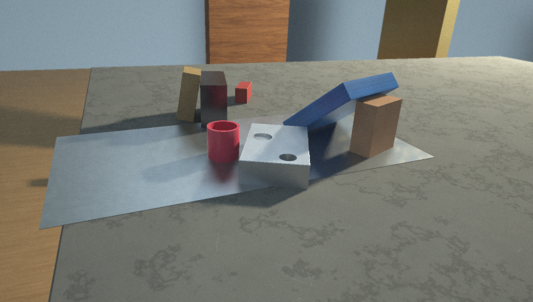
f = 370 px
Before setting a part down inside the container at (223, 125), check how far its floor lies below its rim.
0.038 metres
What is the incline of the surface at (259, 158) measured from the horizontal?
1°
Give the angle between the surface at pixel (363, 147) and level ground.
90°
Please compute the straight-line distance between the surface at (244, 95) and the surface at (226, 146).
0.266 metres
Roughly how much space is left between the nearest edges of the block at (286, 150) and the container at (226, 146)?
0.009 metres
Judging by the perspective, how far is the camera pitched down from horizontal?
23°
